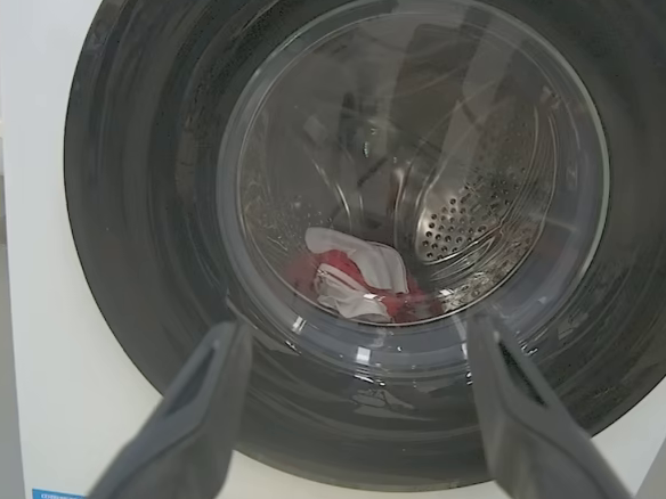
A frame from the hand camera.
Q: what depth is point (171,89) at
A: 34.3 centimetres from the camera.
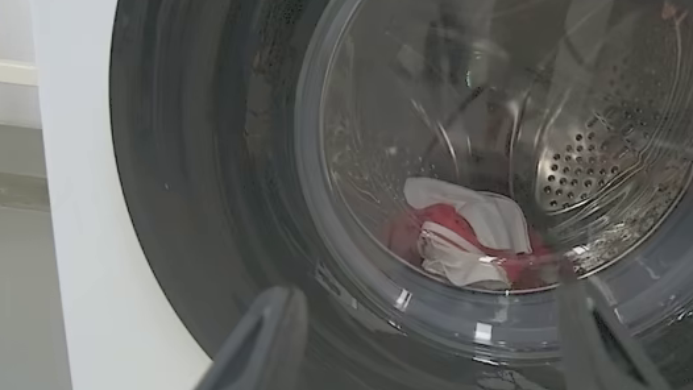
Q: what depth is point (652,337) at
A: 39.3 centimetres from the camera.
